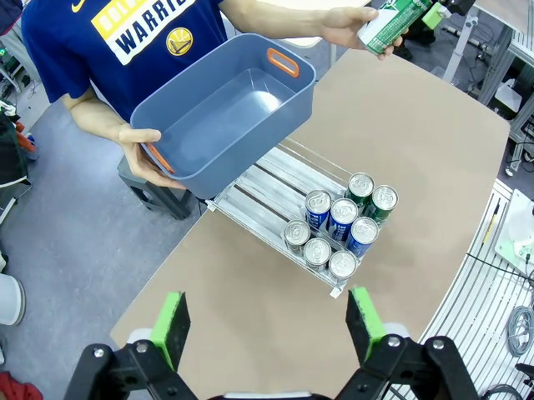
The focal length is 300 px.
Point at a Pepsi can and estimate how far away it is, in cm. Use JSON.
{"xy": [318, 199], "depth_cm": 56.8}
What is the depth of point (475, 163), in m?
0.69
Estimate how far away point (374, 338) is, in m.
0.10
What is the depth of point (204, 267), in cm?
69.4
